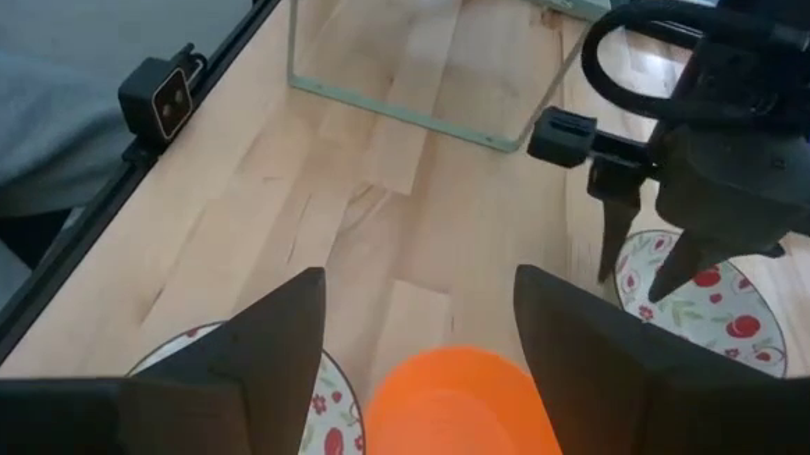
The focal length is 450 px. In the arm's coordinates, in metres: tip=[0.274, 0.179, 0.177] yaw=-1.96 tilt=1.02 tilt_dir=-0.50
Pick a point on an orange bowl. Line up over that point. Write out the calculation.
Orange bowl: at (455, 405)
Going straight down, the gripper lands at: (352, 418)
Offset right in the picture ≈ 0.069 m
Offset up in the picture ≈ 0.021 m
Picture right, in the arm's axes = (cos(yaw), sin(yaw)) = (cos(-1.96), sin(-1.96)) = (-0.379, -0.925)
Picture up, in the arm's axes = (-sin(yaw), cos(yaw)) = (0.925, -0.379)
Move = offset right × picture right + offset up × picture up = 0.069 × (-0.379, -0.925) + 0.021 × (0.925, -0.379) = (-0.007, -0.072) m
Goal = tip + move = (0.274, 0.179) + (-0.007, -0.072) = (0.267, 0.107) m
Distance to move = √((-0.007)² + (-0.072)²) = 0.072 m
Lined up before moving (within 0.02 m)? 0.072 ≥ 0.02, so no
